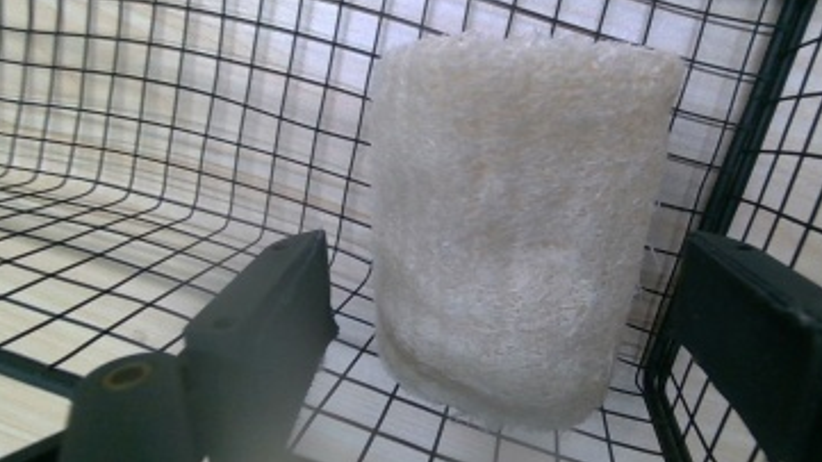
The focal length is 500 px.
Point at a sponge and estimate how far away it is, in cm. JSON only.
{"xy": [518, 121], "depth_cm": 8.3}
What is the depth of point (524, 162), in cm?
8.6
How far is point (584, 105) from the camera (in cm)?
8.3
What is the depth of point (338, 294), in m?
0.171
